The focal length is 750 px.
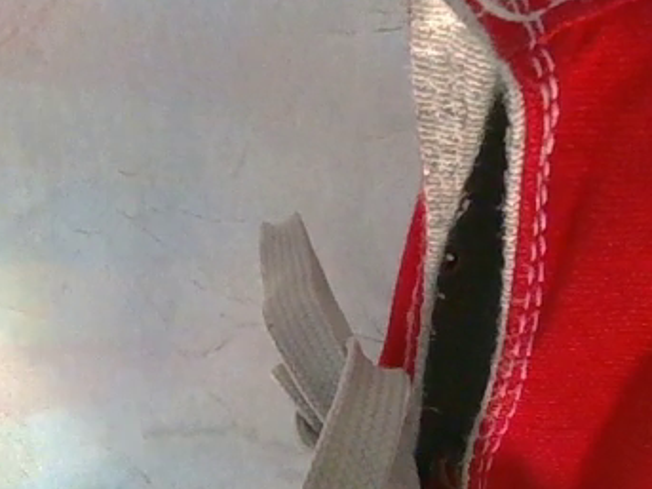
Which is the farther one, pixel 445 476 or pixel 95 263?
pixel 95 263

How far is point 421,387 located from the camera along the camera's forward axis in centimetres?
11.0

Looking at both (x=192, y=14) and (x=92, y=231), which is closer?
(x=192, y=14)

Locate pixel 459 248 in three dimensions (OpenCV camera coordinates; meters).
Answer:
(0.018, 0.001, 0.101)

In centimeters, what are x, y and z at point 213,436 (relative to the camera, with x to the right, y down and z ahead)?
(-3.9, 6.7, 26.0)

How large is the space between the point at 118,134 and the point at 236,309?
103 mm

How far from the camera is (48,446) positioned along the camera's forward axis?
1.227 feet

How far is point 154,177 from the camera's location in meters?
0.287

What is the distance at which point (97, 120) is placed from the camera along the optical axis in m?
0.322

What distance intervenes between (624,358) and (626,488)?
2.1 cm

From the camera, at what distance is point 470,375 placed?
0.107 metres

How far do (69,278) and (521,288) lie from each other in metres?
0.289

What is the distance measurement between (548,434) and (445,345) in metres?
0.020

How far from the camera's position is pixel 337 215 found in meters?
0.210

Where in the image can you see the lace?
[346, 436]

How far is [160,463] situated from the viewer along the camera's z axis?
0.289 meters

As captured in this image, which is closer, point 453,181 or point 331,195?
point 453,181

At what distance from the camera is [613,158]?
88 millimetres
